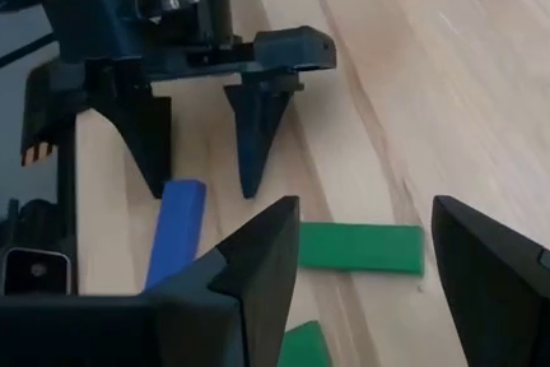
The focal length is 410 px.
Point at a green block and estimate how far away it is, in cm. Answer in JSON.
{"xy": [340, 246], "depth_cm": 22.2}
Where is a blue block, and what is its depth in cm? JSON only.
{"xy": [176, 241], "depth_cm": 25.4}
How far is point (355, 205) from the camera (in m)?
0.243
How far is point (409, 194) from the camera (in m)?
0.236
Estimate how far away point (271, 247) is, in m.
0.075
